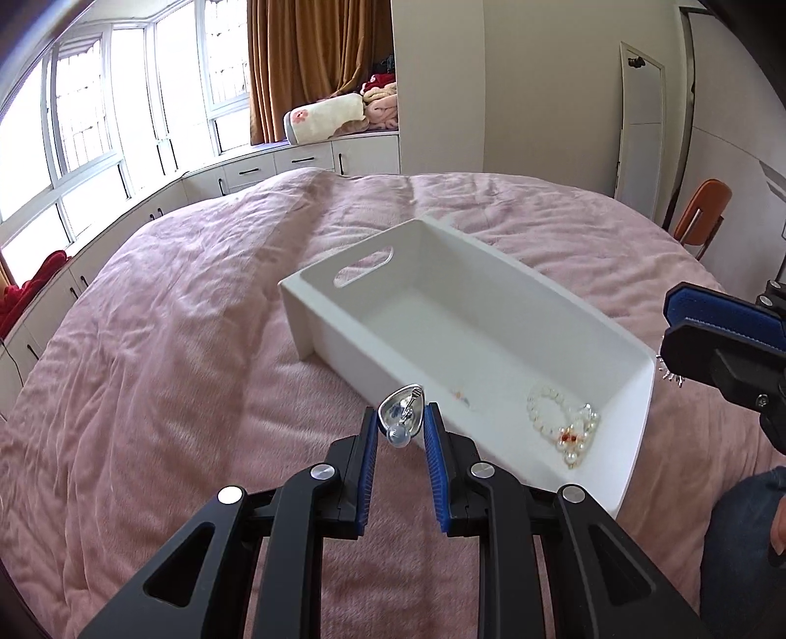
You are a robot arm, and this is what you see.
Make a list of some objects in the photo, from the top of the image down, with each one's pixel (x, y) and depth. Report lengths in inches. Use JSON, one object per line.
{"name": "pink blanket", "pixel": [381, 113], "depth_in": 51.3}
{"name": "white rolled blanket", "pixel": [318, 122], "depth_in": 50.2}
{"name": "white cabinet", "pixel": [368, 155], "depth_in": 56.6}
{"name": "white cabinet", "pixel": [320, 155], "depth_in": 56.8}
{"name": "white cabinet", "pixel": [240, 174], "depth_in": 58.4}
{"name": "white cabinet", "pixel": [210, 183], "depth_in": 58.7}
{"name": "white cabinet", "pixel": [173, 197], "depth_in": 54.8}
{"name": "white plastic tray", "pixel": [426, 302], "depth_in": 14.6}

